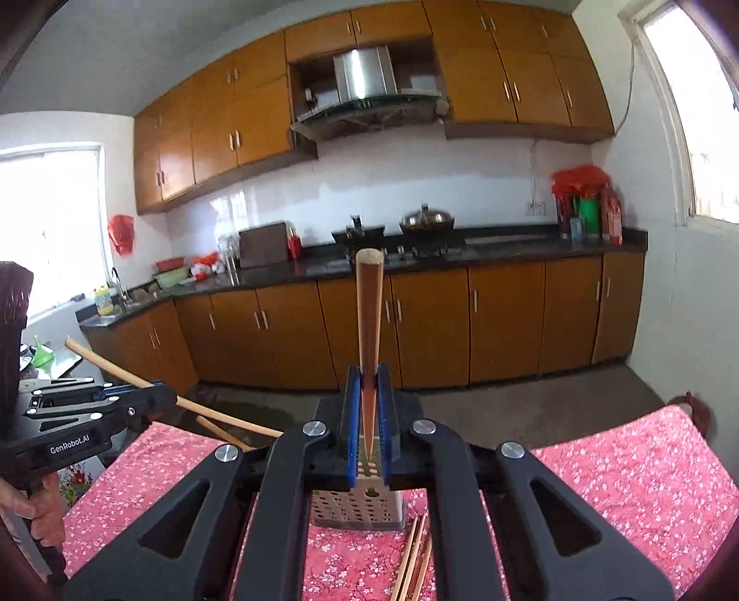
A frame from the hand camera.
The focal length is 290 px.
Question: What's the z-distance of the surface at (288, 365) from the camera (metres)?
Answer: 1.66

Question: From this vantage point, how far off is the surface at (192, 399) (metres)?
Answer: 1.75

Question: Camera distance of the surface at (429, 189) (metres)?
Answer: 1.76

Question: Estimate the real-world distance between the surface at (429, 189) and the surface at (568, 308). I need it in metres.
Answer: 1.14

Question: Quick check: how far is the surface at (192, 399) from the surface at (288, 365) (metres)?
Answer: 0.90

Question: Say whether the surface at (562, 385) is located less than 3 metres from the camera that shot this.
Answer: yes

